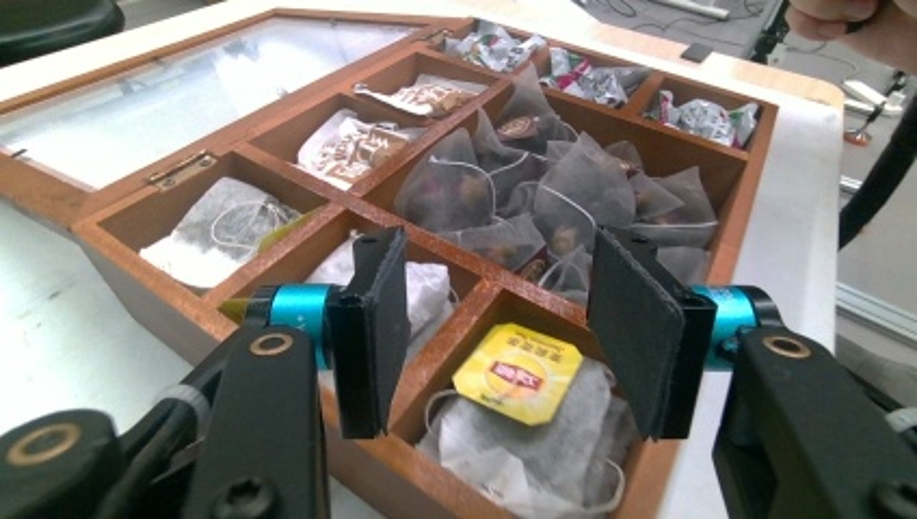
Estimate where the brass hinge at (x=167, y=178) is relative to the camera in 3D, returning x, y, z in inches with axes x right, y down, z forward. (-4.4, -1.2, 7.0)
quick one: x, y, z of the yellow tag from the camera in inches? axes x right, y down, z forward. (0.7, 1.2, 5.0)
